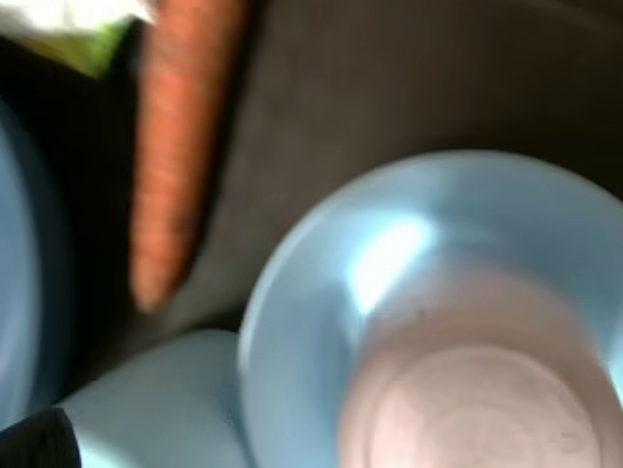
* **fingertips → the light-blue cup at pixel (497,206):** 3.3 inches
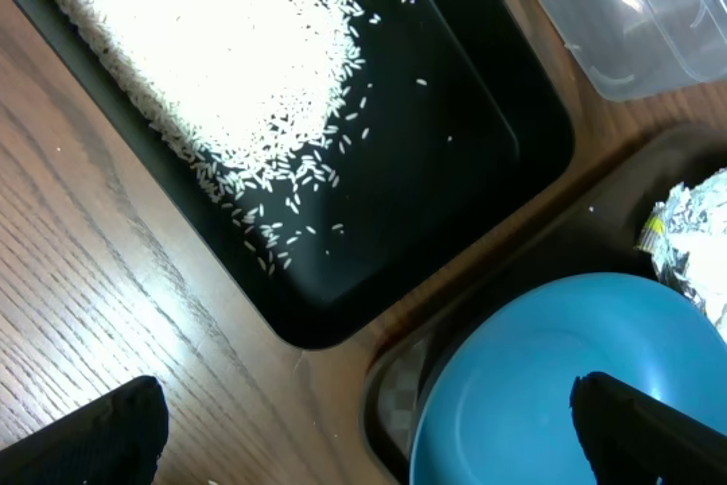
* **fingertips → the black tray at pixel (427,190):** 6.9 inches
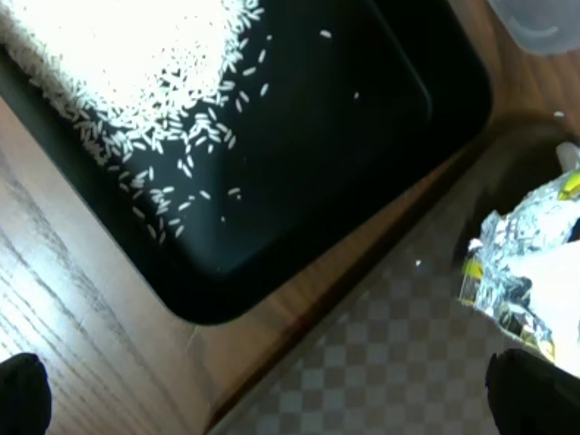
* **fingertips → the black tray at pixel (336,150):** 6.9 inches
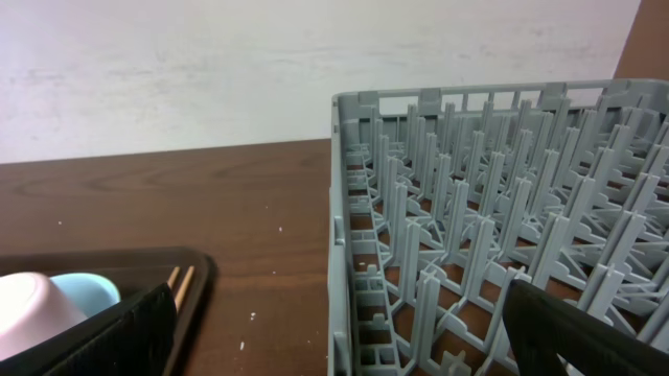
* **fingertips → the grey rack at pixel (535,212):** 13.9 inches
